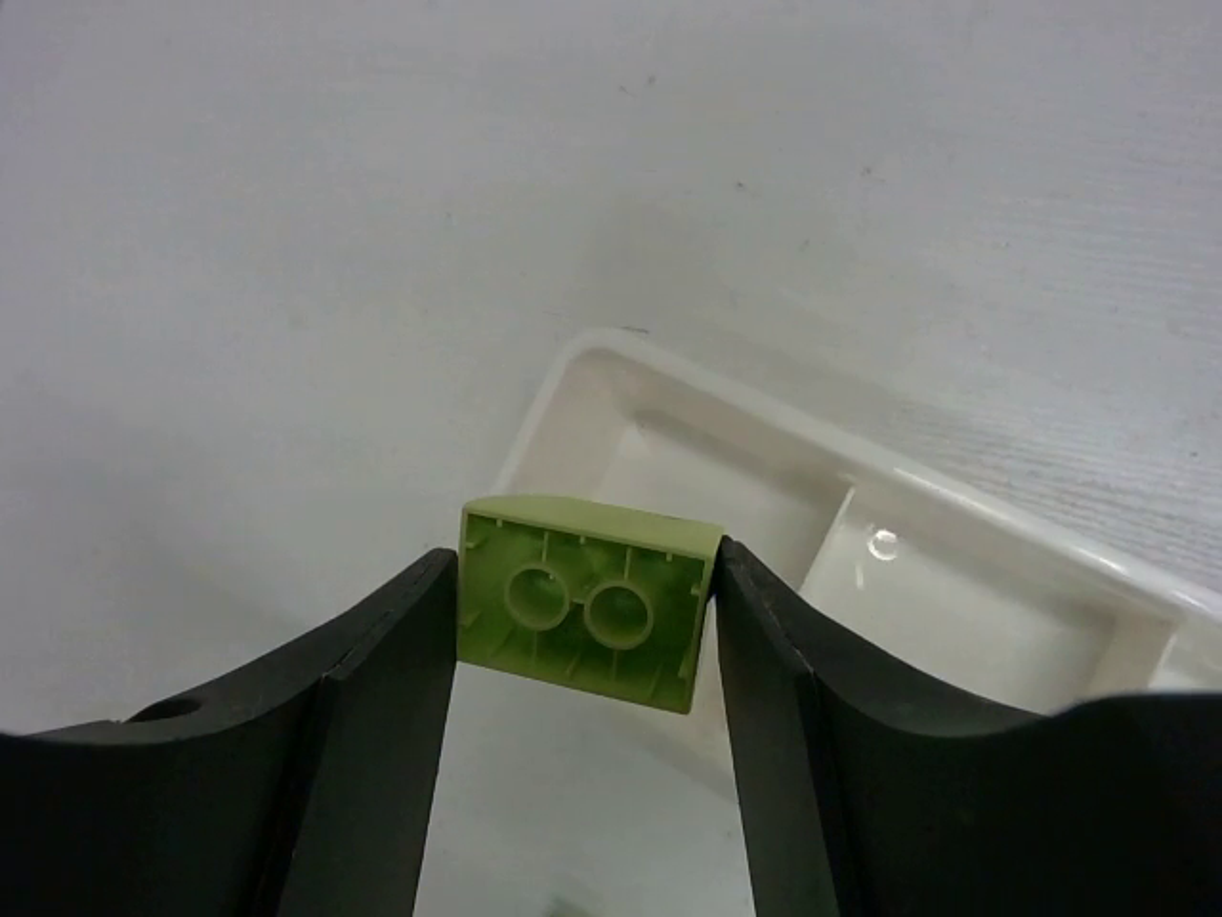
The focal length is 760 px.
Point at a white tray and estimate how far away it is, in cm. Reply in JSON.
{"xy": [1016, 610], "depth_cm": 23.0}
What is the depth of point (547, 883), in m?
0.261
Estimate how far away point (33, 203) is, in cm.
37.0
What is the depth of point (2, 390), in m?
0.358
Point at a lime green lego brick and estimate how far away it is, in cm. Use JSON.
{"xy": [583, 593], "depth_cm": 13.3}
